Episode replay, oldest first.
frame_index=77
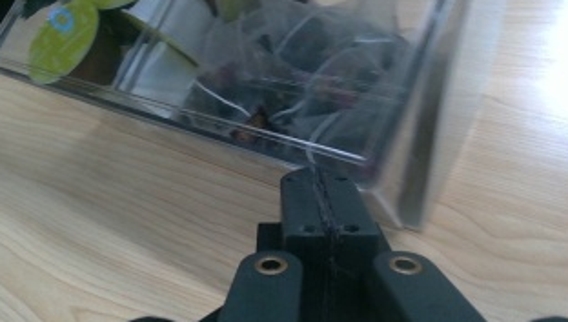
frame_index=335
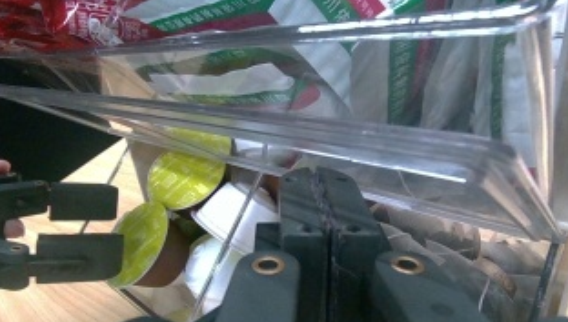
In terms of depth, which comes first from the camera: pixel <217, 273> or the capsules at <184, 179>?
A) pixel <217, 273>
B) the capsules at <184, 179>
A
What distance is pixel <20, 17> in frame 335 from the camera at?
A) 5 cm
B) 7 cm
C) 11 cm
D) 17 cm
D
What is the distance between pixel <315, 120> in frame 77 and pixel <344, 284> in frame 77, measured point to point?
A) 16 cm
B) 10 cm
B
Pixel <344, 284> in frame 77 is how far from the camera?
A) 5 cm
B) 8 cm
B
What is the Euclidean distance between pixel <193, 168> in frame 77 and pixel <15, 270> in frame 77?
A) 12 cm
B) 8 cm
A
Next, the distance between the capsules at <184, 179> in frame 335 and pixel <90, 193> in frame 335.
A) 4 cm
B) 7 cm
B
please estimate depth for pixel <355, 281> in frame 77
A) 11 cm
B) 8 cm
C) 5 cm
B
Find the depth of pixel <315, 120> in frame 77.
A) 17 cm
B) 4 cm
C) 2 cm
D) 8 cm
A
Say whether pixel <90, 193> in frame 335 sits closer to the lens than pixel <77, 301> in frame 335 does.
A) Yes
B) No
A
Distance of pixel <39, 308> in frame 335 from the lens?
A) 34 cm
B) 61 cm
A
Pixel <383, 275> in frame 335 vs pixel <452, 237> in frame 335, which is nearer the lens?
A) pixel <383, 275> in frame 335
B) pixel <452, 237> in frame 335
A
